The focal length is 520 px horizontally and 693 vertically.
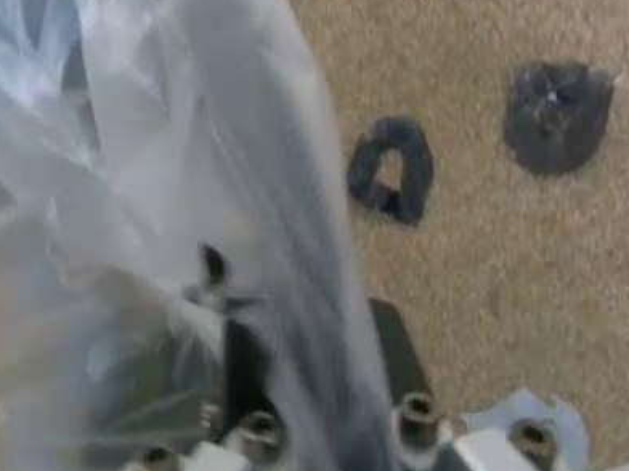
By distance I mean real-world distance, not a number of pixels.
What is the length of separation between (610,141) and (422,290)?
13.1 centimetres

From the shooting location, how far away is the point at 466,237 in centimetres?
35.2

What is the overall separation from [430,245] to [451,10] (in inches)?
5.53

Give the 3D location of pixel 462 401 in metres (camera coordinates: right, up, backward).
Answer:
(0.088, -0.076, -0.323)

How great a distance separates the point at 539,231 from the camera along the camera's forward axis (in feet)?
1.122

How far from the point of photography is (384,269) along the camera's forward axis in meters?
0.358

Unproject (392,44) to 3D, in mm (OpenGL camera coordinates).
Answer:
(56, 107, -411)

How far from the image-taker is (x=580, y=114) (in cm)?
35.9

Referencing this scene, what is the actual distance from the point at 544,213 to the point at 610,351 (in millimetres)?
72

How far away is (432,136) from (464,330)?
10.6 cm

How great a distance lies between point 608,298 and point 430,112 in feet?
0.468

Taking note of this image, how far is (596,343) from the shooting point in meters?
0.315

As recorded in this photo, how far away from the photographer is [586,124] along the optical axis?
35.6 cm

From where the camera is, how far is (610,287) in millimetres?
322

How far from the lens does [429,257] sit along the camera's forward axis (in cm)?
35.3

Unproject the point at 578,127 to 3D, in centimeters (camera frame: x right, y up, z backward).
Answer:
(16.5, 5.0, -35.7)

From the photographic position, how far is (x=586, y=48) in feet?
1.221

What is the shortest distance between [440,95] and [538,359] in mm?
152
